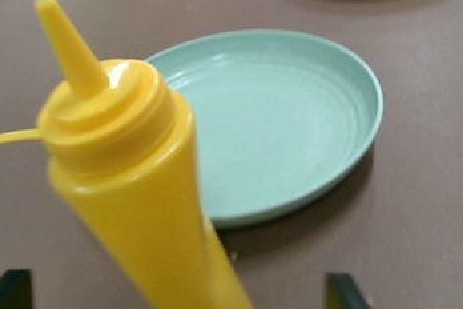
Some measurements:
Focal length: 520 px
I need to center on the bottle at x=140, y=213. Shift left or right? Left
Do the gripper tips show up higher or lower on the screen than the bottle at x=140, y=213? Lower
